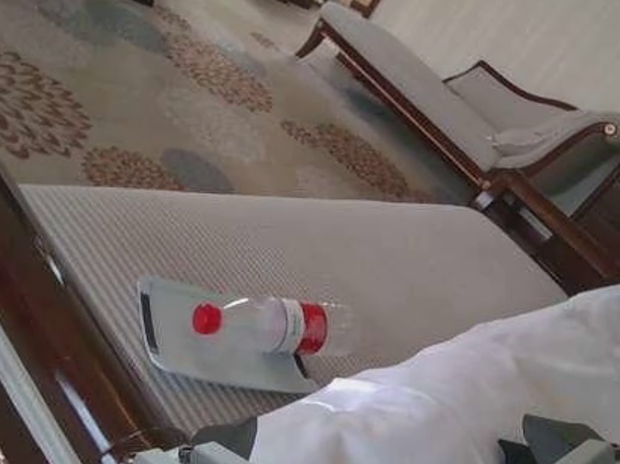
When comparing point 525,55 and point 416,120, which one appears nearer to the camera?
point 416,120

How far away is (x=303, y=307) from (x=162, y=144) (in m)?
1.382

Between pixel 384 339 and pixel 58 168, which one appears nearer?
pixel 384 339

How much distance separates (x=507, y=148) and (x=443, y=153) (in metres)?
0.412

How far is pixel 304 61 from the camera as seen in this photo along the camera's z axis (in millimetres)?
3807

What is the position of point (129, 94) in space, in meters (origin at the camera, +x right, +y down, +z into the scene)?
(-0.593, -0.450, 2.083)

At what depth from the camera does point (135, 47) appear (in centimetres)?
242.5

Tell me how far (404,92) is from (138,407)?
3.177 metres

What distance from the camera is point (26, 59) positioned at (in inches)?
74.36

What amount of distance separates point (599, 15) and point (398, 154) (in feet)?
4.684

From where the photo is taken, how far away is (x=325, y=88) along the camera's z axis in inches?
141.18

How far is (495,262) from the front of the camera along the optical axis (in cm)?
146.1

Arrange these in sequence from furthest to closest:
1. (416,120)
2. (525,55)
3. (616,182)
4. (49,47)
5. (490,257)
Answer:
(525,55) → (416,120) → (616,182) → (49,47) → (490,257)

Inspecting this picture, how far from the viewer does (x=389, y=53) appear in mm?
3520

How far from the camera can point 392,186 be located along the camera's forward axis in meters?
2.913

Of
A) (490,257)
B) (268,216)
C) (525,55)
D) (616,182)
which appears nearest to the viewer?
(268,216)

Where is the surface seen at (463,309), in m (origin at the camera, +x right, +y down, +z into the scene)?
(0.296, 0.149, 1.123)

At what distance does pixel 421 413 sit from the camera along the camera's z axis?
0.388 meters

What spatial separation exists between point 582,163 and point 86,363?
10.328ft

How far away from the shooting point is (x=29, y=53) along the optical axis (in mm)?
1926

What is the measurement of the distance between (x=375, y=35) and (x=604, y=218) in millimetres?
1727

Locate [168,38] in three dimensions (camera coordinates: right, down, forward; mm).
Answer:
(-600, -825, 2710)

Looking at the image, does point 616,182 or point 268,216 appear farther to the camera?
point 616,182
